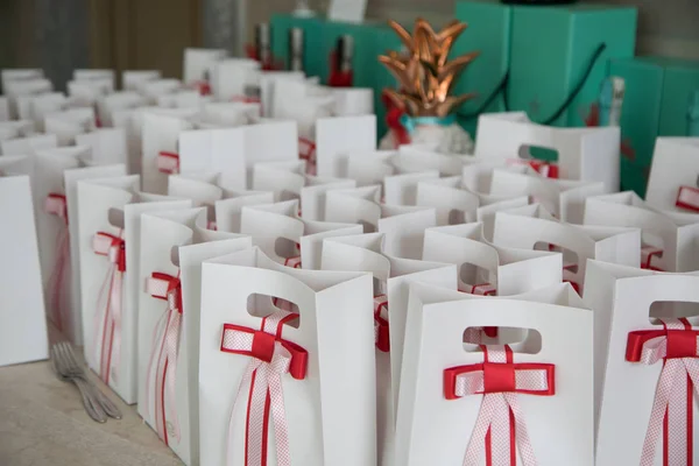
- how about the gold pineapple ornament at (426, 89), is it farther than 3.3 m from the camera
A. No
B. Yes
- A
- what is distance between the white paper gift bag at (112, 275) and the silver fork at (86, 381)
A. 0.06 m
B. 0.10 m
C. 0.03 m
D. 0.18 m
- B
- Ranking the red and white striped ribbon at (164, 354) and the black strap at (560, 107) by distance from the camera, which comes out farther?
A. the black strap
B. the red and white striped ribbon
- A
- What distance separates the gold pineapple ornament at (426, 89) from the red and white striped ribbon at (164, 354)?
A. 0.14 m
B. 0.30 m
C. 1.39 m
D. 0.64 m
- D
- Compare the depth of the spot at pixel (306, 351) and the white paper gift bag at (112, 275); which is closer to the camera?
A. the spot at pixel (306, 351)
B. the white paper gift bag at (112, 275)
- A
